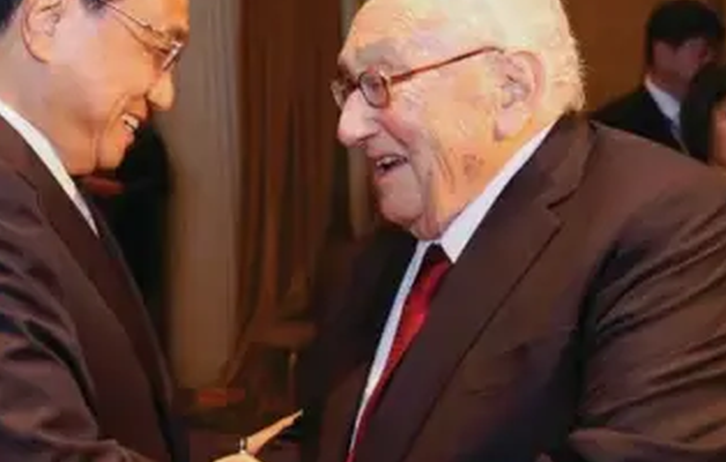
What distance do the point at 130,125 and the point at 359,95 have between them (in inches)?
9.9

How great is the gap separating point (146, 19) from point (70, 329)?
364mm

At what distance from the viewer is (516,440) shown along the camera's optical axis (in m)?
1.54

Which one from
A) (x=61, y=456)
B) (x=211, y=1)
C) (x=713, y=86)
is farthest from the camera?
(x=211, y=1)

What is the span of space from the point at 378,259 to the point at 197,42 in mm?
5319

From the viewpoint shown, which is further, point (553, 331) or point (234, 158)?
point (234, 158)

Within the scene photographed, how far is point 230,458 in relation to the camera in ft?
5.74

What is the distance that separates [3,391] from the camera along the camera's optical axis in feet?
4.55

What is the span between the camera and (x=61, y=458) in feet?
4.60

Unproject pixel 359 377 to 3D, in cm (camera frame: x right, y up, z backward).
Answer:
(0, -16, -176)

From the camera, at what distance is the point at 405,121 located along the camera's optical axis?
166 cm

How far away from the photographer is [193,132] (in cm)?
703

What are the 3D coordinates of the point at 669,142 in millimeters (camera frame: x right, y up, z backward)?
(792, 230, -4135)

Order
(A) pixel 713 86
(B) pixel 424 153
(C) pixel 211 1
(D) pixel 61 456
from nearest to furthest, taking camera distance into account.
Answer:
1. (D) pixel 61 456
2. (B) pixel 424 153
3. (A) pixel 713 86
4. (C) pixel 211 1

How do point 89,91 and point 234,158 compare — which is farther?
point 234,158

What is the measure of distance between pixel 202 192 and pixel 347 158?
0.72 metres

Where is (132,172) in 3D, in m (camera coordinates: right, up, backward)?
(-0.93, 0.24, -6.29)

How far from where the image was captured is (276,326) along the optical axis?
698cm

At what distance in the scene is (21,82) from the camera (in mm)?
1602

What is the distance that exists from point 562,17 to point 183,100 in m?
5.52

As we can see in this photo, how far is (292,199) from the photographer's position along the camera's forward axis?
7313 mm

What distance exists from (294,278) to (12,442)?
5845mm

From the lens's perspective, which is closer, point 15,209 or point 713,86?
point 15,209
